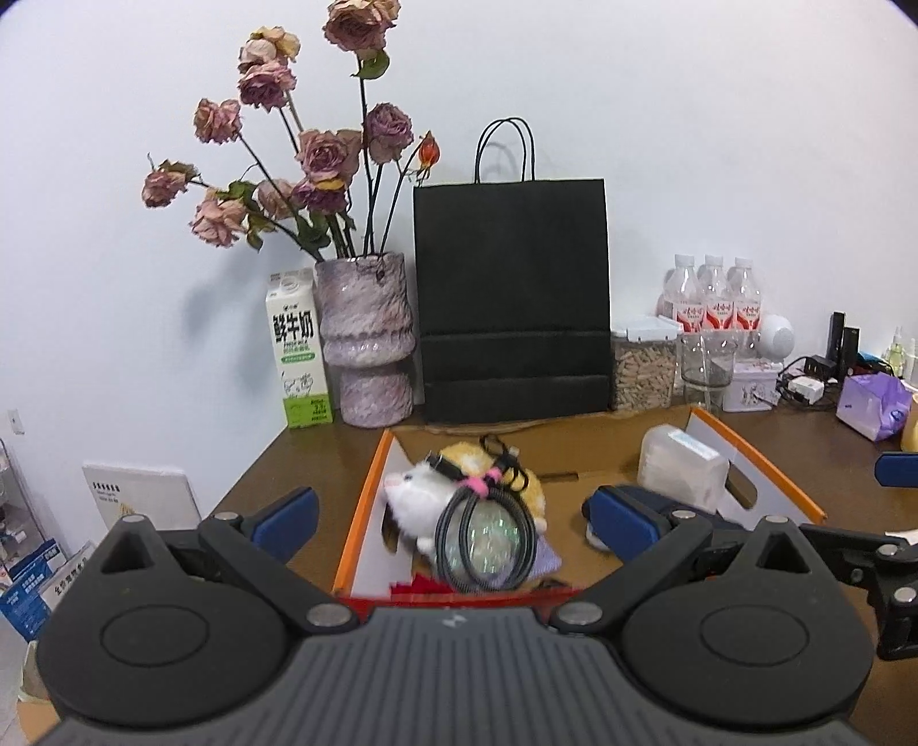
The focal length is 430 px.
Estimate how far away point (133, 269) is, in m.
0.667
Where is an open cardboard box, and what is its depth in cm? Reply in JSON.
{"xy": [367, 505], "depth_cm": 29.8}
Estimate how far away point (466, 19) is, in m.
0.509
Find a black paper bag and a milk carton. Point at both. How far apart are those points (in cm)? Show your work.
Black paper bag: at (510, 298), depth ≈ 55.0 cm
Milk carton: at (298, 350), depth ≈ 59.8 cm
Difference in the image plane ≈ 30.8 cm
Depth difference = 59.8 − 55.0 = 4.8 cm
Distance = √(difference in the image plane² + depth difference²) = √(30.8² + 4.8²) = 31.2 cm
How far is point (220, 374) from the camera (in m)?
0.725
